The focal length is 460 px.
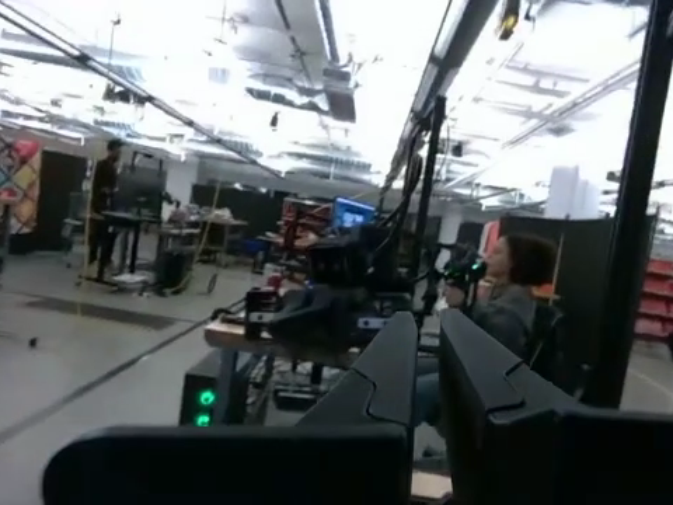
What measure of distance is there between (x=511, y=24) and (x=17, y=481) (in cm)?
385.4

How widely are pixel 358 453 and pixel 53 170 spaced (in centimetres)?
677.5

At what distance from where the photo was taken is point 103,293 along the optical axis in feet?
17.886

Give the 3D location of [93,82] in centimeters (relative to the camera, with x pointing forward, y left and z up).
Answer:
(550.0, 280.2, 197.6)

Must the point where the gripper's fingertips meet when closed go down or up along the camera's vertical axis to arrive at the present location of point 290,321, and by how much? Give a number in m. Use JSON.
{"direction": "down", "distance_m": 0.044}

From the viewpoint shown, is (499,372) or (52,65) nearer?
(499,372)

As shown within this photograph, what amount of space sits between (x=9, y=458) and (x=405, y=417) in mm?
2907

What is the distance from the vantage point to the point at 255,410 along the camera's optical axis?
264.7 centimetres

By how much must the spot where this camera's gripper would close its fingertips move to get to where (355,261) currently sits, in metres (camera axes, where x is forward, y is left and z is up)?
(0.364, -0.001, 0.011)

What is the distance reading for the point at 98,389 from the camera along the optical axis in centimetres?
313.7

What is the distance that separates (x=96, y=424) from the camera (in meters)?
2.697

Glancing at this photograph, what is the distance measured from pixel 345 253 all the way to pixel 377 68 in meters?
4.466

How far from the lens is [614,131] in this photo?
4.420 m

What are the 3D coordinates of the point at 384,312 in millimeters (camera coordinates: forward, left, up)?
(442, -48, -58)

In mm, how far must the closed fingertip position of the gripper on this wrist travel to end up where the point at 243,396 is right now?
2283

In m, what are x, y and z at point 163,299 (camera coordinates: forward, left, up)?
(5.651, 2.067, -0.566)

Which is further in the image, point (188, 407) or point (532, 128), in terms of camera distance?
point (532, 128)

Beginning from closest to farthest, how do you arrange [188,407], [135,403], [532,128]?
[188,407]
[135,403]
[532,128]

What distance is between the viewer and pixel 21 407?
2.795 meters

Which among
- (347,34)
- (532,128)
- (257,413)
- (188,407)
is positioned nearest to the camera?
(188,407)

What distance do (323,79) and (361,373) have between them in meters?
5.248

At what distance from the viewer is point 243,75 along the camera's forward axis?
17.552 ft

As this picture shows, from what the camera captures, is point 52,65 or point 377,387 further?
point 52,65

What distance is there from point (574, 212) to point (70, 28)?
17.985ft

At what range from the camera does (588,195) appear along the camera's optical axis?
452.4cm

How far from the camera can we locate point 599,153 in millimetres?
4532

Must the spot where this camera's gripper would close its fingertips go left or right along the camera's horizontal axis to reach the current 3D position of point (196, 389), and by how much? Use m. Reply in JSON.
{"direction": "left", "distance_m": 0.684}
